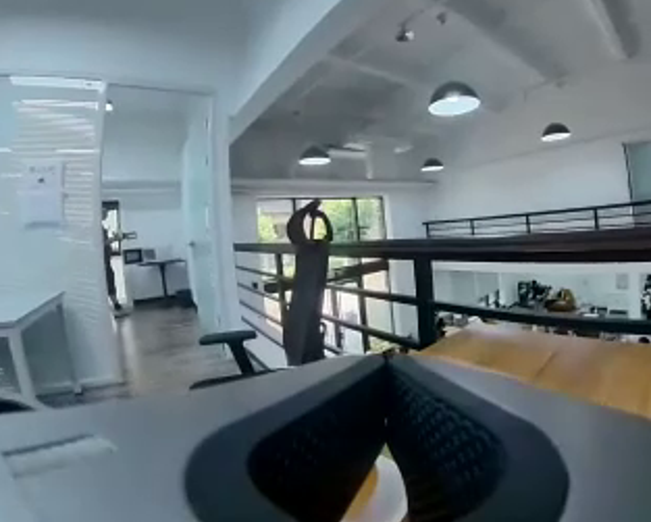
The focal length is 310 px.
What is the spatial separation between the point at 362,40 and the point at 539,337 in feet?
13.48

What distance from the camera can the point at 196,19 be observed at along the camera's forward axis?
2.38 metres

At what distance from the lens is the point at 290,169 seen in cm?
603.9

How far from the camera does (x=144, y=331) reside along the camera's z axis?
378.9 cm

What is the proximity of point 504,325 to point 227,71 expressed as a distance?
305.4 cm

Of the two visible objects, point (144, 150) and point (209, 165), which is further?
point (144, 150)

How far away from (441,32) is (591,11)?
213.1 centimetres

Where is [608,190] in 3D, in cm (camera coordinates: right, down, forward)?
(498.9, -107.3, 406.6)

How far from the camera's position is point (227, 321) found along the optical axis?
9.303ft

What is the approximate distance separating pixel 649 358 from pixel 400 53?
4.60 meters

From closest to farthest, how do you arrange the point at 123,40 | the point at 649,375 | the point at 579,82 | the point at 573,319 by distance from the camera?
1. the point at 649,375
2. the point at 573,319
3. the point at 123,40
4. the point at 579,82

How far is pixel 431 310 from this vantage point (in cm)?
110.5

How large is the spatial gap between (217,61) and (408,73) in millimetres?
3028

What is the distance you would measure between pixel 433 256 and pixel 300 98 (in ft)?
16.80

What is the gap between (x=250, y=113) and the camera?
2.70 meters

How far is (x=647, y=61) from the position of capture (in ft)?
9.08

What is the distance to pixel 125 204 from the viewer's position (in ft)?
15.71

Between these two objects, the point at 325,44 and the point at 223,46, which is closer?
the point at 325,44

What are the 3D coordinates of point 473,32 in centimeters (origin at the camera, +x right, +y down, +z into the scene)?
(185.6, -297.2, 307.6)

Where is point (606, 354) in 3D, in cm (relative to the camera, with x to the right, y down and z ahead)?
(53.0, 21.2, 46.5)

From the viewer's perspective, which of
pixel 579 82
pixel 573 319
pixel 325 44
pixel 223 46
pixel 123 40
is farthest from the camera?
pixel 579 82

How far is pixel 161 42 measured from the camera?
228.5 centimetres

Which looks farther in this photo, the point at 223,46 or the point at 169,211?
the point at 169,211
